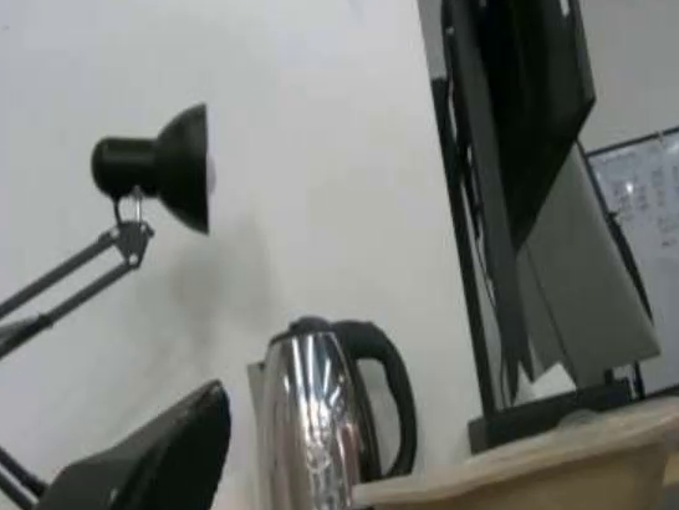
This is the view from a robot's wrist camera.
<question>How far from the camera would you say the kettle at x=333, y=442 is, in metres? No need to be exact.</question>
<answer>Somewhere near 0.73 m.</answer>
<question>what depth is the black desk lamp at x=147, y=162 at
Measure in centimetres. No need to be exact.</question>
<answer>It's about 75 cm away.</answer>
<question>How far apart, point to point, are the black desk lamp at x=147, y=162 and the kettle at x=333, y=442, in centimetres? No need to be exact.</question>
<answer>I'd say 33 cm.</answer>
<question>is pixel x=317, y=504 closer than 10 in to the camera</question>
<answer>no</answer>
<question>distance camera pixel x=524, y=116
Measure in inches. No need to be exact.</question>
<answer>Looks like 40 in.</answer>
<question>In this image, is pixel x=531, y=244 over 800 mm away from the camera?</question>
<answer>yes</answer>
